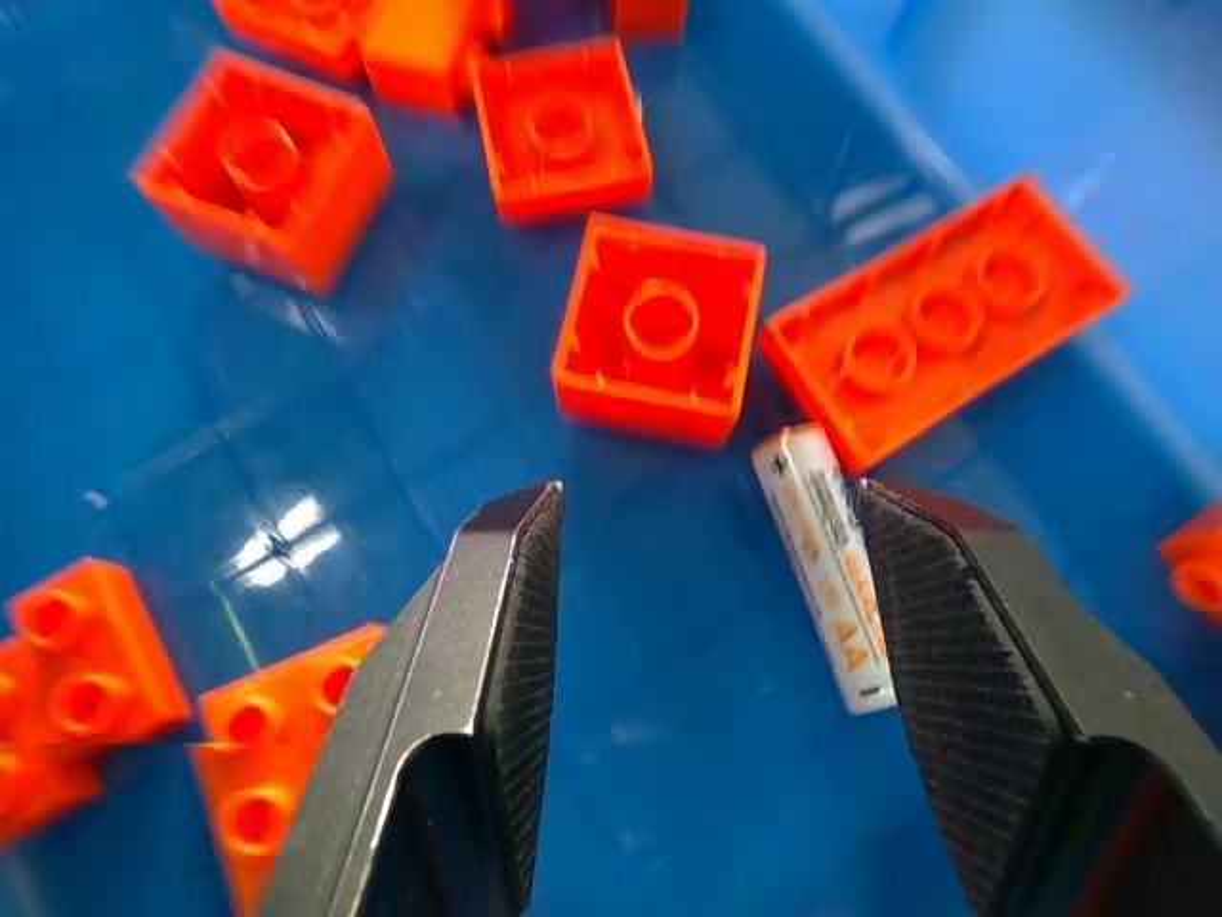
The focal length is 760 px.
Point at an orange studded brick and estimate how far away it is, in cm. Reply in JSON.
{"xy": [657, 329], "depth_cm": 14.3}
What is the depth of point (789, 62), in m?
0.172
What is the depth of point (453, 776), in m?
0.063
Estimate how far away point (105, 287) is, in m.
0.159
